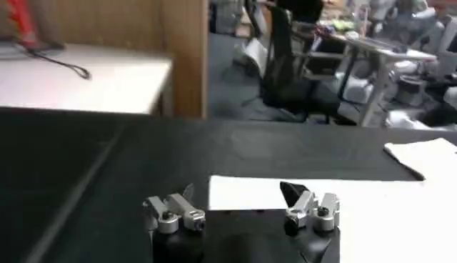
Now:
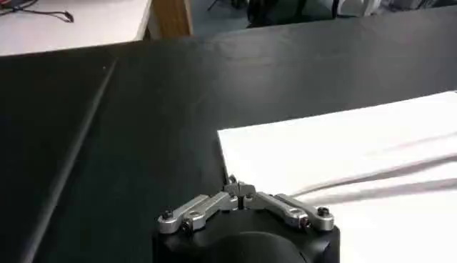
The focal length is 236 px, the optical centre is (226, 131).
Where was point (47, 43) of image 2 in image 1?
[55, 99]
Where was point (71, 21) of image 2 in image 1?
[88, 78]
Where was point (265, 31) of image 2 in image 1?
[281, 128]
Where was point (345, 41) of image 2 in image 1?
[365, 157]
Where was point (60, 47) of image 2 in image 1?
[66, 106]
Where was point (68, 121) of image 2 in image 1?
[36, 215]
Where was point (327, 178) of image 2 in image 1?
out of view
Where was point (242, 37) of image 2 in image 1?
[256, 132]
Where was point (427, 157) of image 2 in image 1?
out of view
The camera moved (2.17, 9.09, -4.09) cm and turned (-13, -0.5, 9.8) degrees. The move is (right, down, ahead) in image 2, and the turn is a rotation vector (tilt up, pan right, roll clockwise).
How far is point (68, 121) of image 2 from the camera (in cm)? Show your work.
Match in image 1: (36, 215)
Lens distortion: small
Without the rotation = (36, 215) rotated by (13, 0.5, -9.8) degrees = (63, 186)
Shift in y = 186 − 121 = 65 px
Pixels from centre = 186 − 131 = 55 px
Depth = (focal length × move down − pixels from centre × move ahead) ÷ shift = (236 × 9.09 − 55 × (-4.09)) ÷ 65 = (2145.24 − (-224.95)) ÷ 65 = 2370.19 ÷ 65 = 36.5 cm
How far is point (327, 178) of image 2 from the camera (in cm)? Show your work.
Match in image 1: out of view, so can't triangulate
Depth by eye ≈ 24.1 cm
